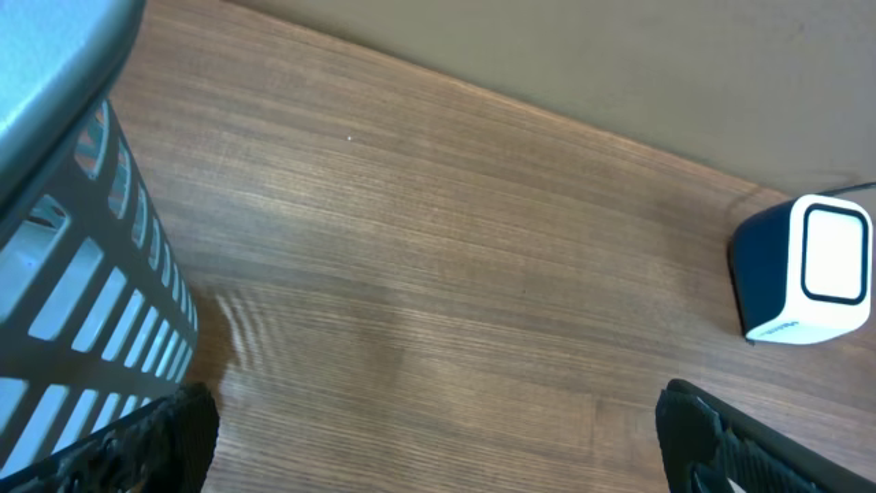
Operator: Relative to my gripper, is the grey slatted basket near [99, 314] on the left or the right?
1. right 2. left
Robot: 2
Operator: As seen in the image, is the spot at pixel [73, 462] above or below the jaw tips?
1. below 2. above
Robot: 1
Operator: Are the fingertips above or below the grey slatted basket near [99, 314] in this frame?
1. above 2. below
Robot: 2
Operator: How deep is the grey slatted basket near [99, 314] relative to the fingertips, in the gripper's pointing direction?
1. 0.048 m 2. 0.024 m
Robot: 1
